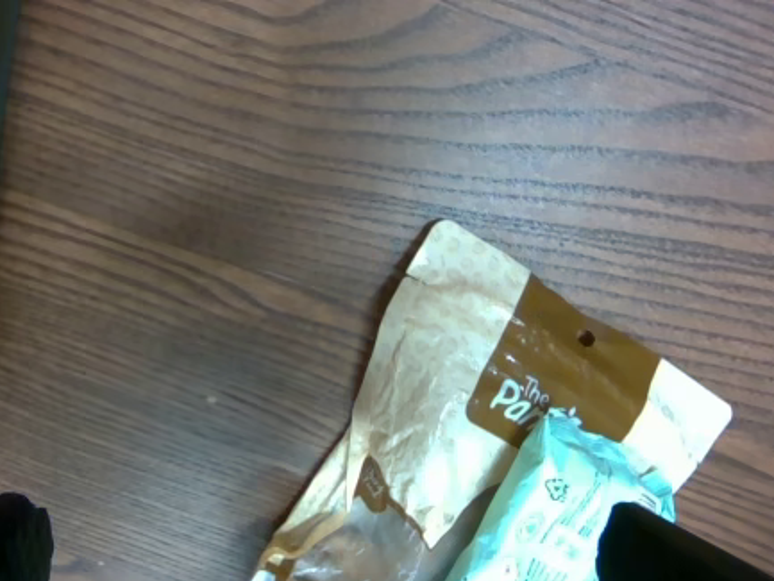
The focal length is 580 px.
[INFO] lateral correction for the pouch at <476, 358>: right
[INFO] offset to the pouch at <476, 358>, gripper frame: right by 61 mm; down by 37 mm; forward by 122 mm
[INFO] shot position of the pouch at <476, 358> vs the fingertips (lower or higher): higher
